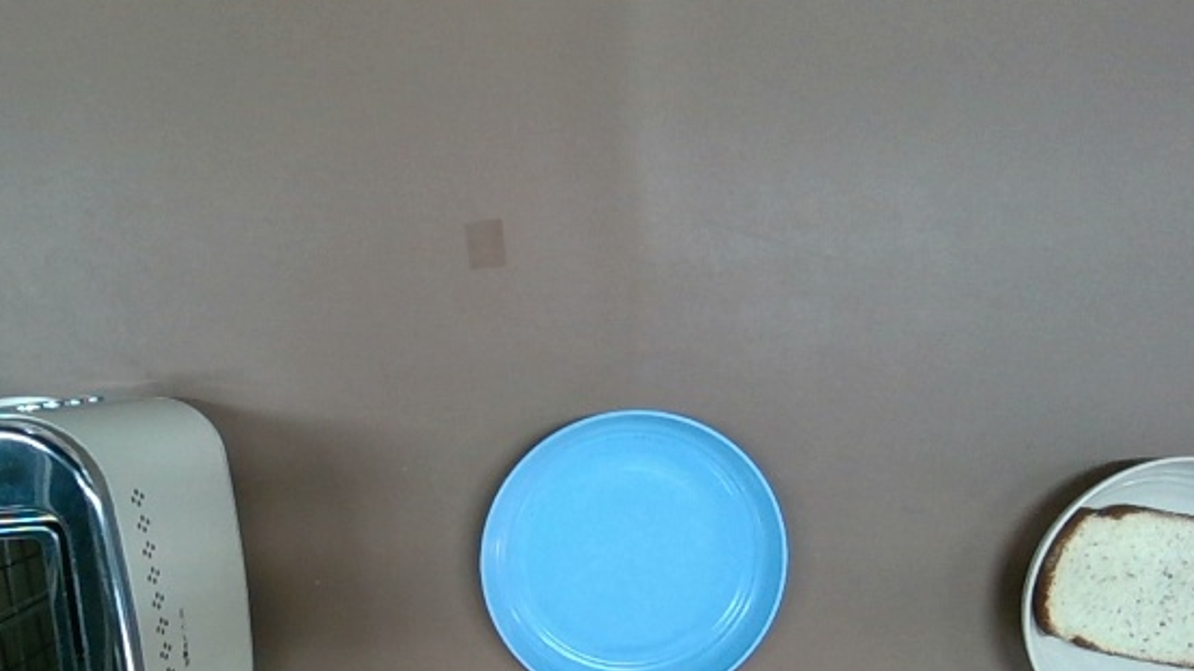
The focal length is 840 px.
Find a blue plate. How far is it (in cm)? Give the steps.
Location: (635, 533)
Edge pixels: (482, 558), (787, 558)
Size in the image = 787 − 482 = 305 px
Actual size ≈ 20.0 cm
Depth = focal length × actual size / size in the image = 840 × 20.0 / 305 = 55.1 cm
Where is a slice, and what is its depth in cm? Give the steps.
Location: (1115, 583)
Edge pixels: (1114, 508), (1114, 652)
Size in the image = 652 − 508 = 144 px
Actual size ≈ 9.9 cm
Depth = focal length × actual size / size in the image = 840 × 9.9 / 144 = 57.8 cm
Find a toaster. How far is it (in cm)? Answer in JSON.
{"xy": [74, 523], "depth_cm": 37.6}
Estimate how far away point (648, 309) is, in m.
0.543
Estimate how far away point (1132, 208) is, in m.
0.535
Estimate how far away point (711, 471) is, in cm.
54.7
